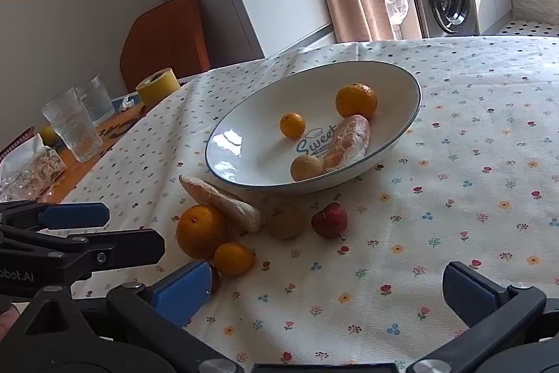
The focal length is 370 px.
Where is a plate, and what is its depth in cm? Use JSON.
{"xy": [247, 153], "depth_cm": 36.2}
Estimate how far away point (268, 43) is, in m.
1.11
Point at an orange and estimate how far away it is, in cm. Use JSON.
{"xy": [201, 230], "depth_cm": 26.0}
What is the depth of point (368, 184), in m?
0.29
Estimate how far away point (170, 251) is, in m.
0.30
